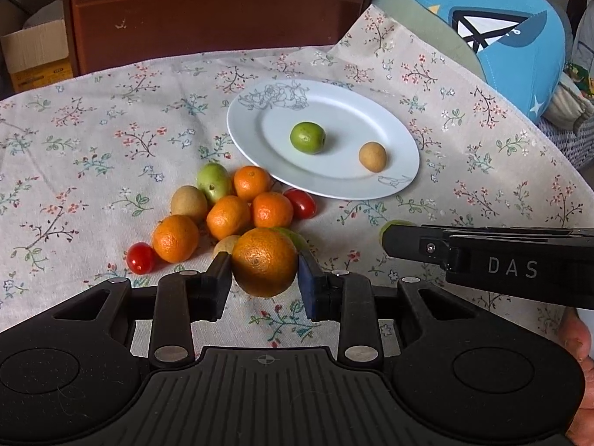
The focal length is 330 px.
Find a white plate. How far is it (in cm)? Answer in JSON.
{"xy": [352, 107], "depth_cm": 37.5}
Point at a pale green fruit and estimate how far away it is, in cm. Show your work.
Pixel: (213, 182)
Edges: (202, 191), (228, 172)
Size in the image = sqrt((228 - 202)**2 + (191 - 172)**2) = 32 px
Physical size ~ 2.5 cm
Distance from the camera = focal length * physical size / size in the image = 330 * 2.5 / 32 = 25.8 cm
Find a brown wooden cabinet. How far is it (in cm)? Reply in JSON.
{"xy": [213, 11], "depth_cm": 37.8}
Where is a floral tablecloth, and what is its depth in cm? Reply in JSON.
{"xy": [70, 158], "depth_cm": 26.6}
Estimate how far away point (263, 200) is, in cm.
22.9
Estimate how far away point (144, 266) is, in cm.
18.9
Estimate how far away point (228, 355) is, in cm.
6.0
